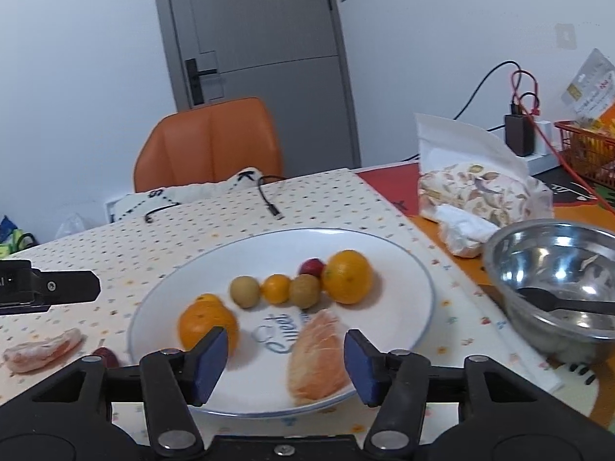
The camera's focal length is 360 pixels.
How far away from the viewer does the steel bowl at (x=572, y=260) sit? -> 0.215 metres.
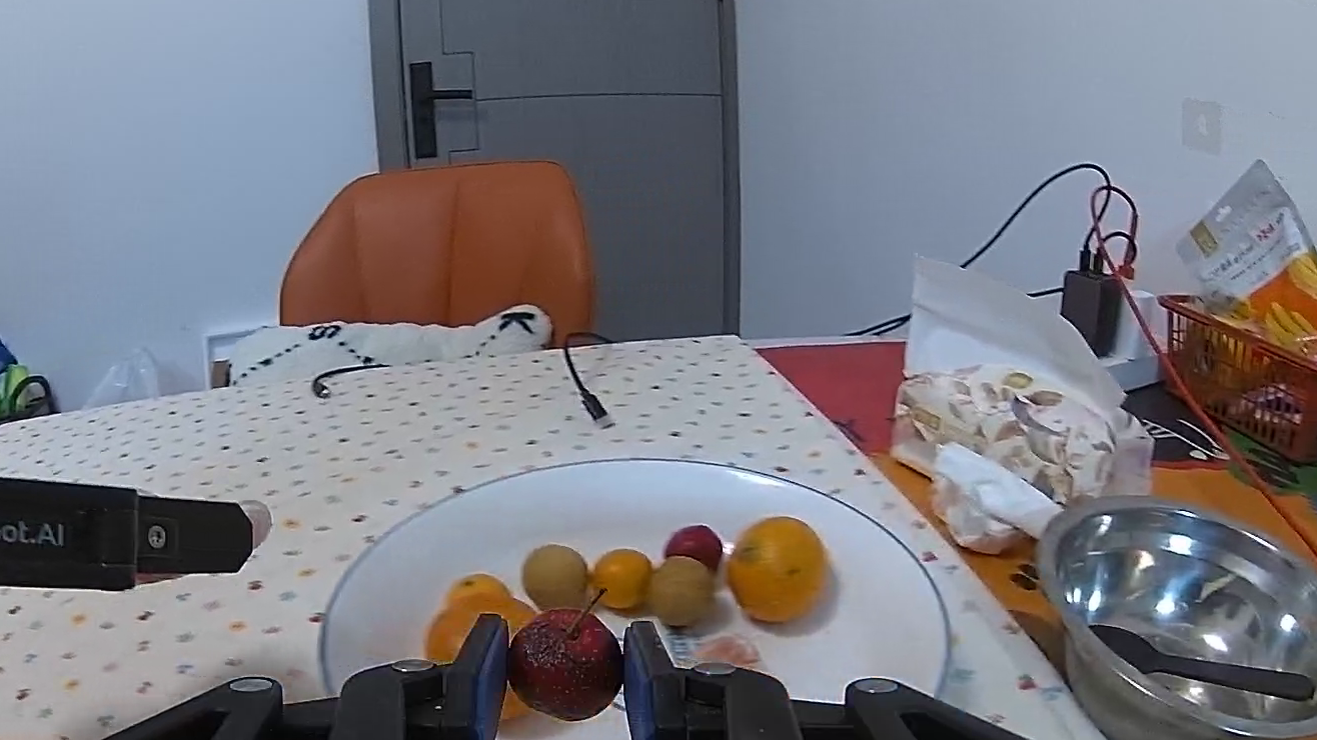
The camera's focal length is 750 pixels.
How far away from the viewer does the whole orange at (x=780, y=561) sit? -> 0.260 metres.
